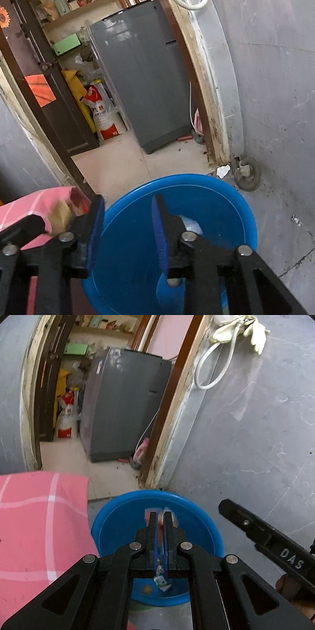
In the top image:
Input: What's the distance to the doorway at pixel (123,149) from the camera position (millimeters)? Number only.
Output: 1404
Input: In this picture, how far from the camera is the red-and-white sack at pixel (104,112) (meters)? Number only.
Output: 1.516
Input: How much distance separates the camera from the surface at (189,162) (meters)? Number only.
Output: 1.042
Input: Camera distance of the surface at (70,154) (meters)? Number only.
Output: 1.558
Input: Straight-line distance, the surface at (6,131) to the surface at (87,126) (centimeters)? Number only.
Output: 94.3
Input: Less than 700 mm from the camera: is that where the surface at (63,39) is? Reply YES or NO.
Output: NO
